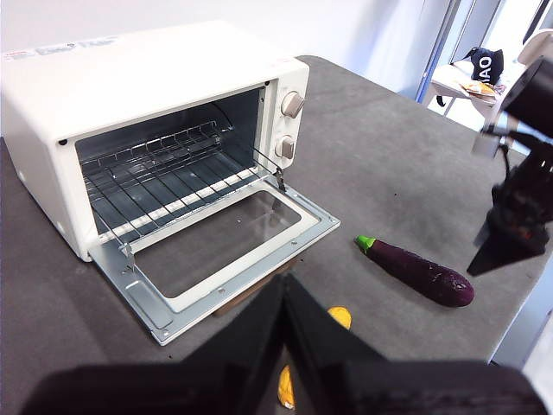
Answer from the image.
The left/right displacement of the eggplant relative to the tool tip is 18.3cm to the right.
Ignoring sideways offset, the eggplant is ahead of the fingertips along the approach axis by 36.2cm.
